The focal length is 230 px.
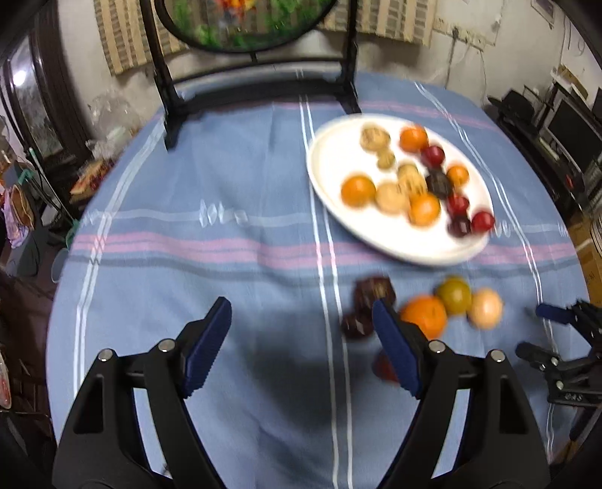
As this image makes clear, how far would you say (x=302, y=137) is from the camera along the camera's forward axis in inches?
13.20

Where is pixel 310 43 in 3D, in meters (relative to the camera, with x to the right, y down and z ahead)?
(0.044, -0.839, 0.733)

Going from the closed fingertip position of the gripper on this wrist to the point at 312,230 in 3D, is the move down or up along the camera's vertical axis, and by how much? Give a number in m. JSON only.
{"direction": "up", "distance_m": 0.044}

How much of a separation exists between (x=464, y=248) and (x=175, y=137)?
47.1 centimetres

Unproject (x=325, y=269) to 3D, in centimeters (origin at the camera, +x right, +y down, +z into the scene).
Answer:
(2.4, 3.0, 21.9)

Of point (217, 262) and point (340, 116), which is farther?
point (340, 116)

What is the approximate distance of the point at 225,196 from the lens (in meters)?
0.268

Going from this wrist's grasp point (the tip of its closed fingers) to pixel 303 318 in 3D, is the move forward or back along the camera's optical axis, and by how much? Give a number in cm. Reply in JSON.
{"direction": "forward", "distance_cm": 6.6}

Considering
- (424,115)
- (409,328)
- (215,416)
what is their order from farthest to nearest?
(424,115)
(215,416)
(409,328)

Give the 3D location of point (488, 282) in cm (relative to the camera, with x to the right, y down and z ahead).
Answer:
(22.0, 5.2, 20.1)

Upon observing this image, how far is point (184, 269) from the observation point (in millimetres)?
215

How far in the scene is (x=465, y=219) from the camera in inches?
8.38

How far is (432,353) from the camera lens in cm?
6.6

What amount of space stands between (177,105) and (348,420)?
1.740 ft

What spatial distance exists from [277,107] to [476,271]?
1.379ft

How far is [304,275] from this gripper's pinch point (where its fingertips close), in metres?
0.088

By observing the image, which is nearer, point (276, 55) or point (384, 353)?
point (384, 353)

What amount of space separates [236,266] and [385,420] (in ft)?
0.667

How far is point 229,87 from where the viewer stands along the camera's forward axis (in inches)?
13.73

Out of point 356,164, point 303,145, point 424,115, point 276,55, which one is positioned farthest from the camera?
point 276,55

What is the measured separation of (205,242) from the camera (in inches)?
9.28

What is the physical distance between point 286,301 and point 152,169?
301 millimetres

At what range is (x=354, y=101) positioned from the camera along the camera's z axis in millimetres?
352

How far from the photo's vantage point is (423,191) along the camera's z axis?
23.2 centimetres

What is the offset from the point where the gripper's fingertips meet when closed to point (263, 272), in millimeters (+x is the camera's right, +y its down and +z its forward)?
(-36, -3, 87)

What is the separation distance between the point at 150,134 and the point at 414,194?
476mm

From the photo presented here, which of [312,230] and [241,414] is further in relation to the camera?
[312,230]
